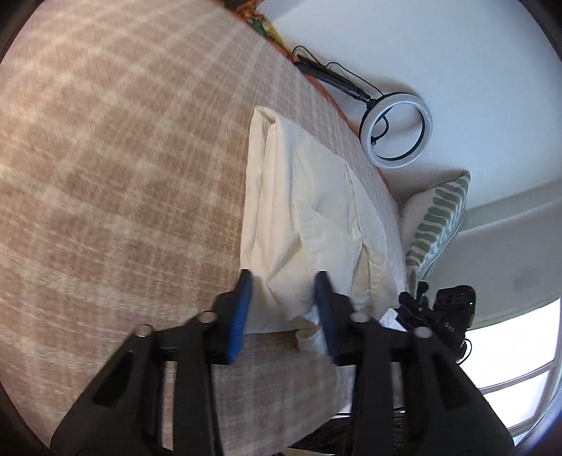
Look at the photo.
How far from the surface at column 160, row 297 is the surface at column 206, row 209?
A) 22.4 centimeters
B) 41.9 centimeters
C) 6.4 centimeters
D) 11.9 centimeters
C) 6.4 centimeters
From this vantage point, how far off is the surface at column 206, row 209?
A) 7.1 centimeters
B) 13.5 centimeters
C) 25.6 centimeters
B) 13.5 centimeters
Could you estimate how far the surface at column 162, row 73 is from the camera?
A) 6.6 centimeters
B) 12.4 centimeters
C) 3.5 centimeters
B) 12.4 centimeters
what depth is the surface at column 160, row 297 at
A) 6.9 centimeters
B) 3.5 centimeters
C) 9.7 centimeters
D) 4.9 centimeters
C) 9.7 centimeters
